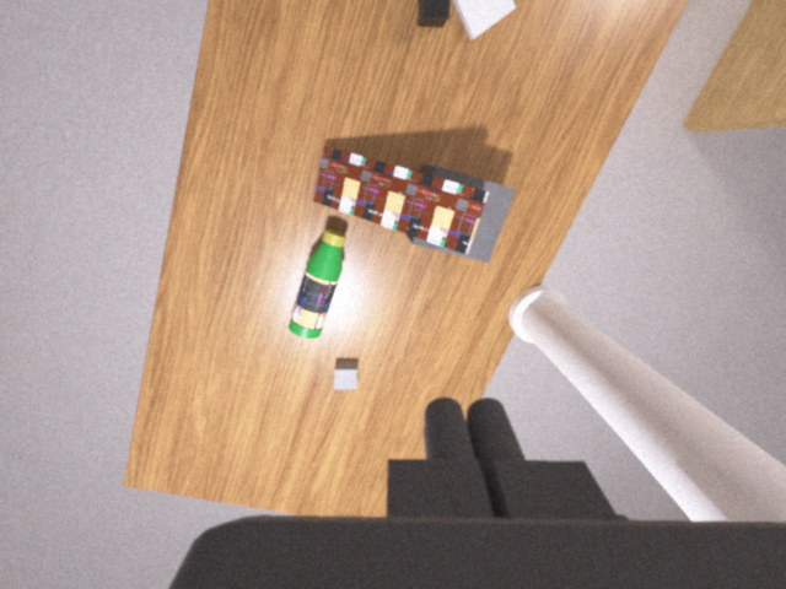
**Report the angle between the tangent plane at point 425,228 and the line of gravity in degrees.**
59

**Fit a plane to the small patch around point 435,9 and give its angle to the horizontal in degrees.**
1

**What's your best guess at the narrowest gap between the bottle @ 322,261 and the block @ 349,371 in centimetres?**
6

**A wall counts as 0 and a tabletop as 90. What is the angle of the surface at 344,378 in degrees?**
90

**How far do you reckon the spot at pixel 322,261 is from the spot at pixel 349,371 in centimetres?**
18

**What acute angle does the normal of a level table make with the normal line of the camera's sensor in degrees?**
21

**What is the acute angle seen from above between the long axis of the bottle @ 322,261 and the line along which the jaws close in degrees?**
70

